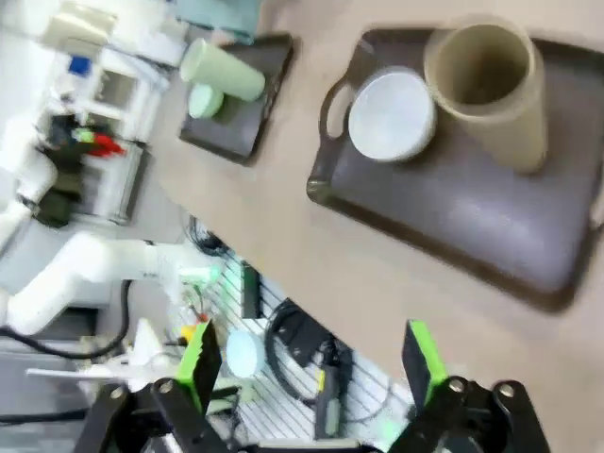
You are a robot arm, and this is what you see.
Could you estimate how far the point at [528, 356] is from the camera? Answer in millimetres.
289 millimetres.
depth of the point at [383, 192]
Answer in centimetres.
43.8 centimetres.
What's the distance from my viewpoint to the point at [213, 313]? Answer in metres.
0.936 metres.
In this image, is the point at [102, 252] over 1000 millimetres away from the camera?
No.
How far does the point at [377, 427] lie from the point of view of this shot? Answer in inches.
21.3 inches.
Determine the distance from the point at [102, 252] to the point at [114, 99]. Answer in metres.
3.521 metres.
